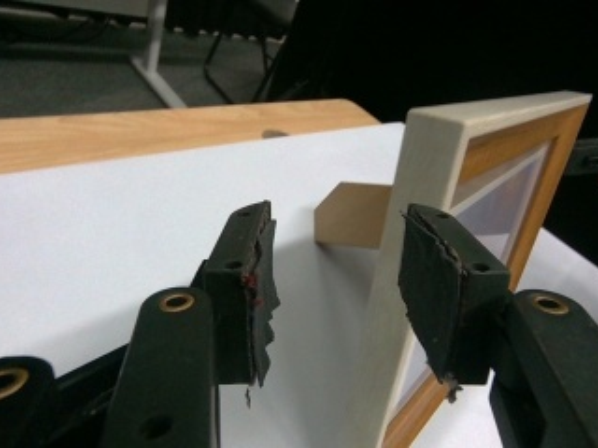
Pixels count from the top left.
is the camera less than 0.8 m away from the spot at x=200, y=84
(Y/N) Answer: N
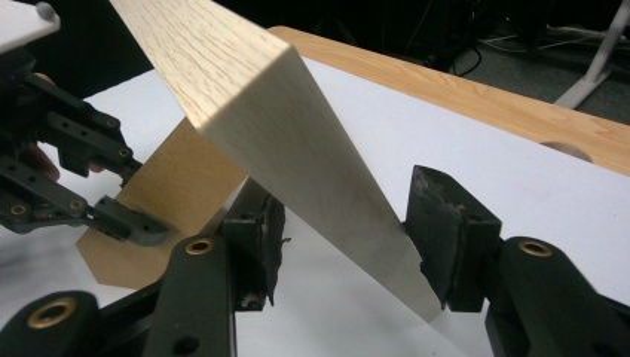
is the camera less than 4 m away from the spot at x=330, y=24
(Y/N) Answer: Y
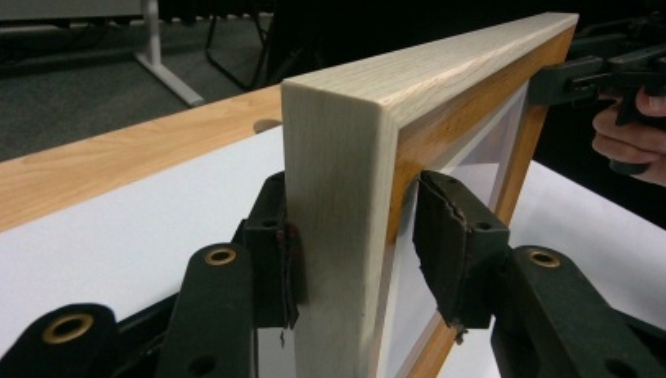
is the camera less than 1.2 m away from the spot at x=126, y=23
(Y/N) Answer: N
